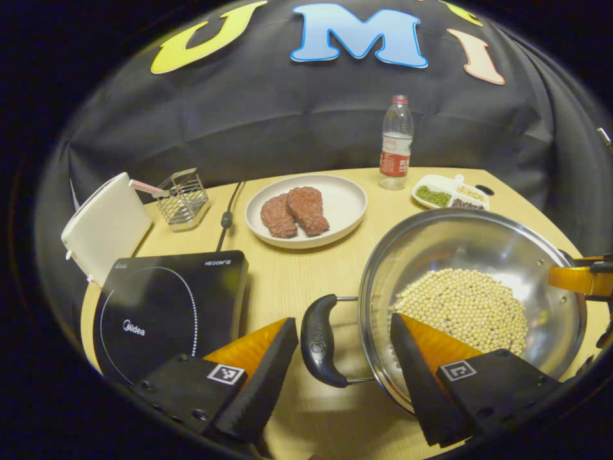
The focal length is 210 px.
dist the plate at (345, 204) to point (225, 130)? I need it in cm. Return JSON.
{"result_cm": 35.9}

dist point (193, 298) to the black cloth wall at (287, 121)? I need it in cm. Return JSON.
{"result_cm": 43.9}

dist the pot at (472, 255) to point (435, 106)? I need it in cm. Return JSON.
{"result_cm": 42.3}

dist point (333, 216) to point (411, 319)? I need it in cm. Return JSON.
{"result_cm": 23.6}

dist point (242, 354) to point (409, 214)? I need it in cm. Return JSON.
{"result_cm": 33.2}

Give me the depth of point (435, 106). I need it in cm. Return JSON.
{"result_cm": 33.5}

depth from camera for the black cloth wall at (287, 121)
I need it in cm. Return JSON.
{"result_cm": 41.4}

